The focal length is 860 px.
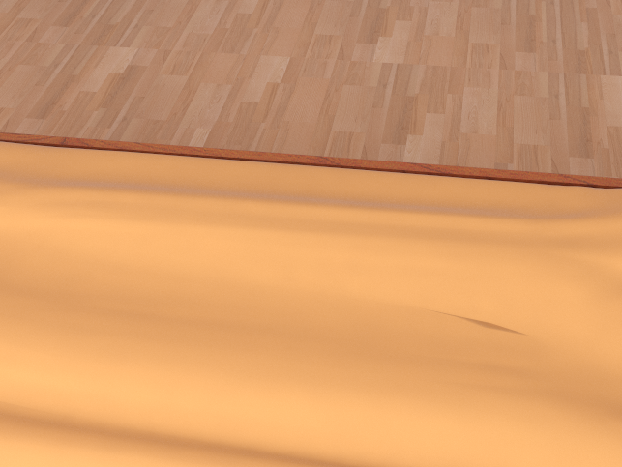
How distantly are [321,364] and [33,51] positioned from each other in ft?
4.72

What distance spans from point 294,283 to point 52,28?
139cm

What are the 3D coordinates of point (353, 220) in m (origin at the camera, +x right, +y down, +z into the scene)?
(0.05, -0.02, 1.06)

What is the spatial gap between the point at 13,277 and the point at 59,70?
1.05 meters

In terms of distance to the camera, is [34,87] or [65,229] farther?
[34,87]

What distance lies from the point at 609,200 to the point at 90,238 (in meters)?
0.66

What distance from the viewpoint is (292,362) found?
90 cm

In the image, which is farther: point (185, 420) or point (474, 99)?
point (474, 99)

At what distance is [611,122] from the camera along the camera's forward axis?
5.63 ft

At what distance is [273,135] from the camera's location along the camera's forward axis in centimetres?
175

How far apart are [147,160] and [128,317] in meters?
0.31

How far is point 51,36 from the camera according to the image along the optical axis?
82.2 inches

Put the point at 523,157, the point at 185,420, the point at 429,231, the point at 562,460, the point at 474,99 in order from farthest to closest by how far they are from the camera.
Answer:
the point at 474,99 > the point at 523,157 > the point at 429,231 > the point at 185,420 > the point at 562,460

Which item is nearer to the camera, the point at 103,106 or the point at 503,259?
the point at 503,259

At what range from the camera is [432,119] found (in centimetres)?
176

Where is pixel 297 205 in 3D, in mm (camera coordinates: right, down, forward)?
(-17, -36, 1087)

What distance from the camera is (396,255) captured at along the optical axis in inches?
39.9

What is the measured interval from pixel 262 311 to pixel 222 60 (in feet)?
3.66

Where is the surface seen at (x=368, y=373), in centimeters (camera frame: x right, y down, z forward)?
(6, 14, 88)

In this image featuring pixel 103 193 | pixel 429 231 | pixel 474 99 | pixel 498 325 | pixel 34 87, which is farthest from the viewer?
pixel 34 87

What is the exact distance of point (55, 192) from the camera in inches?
44.5

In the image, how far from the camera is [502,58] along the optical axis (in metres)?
1.91

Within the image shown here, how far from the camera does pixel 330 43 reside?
1993mm
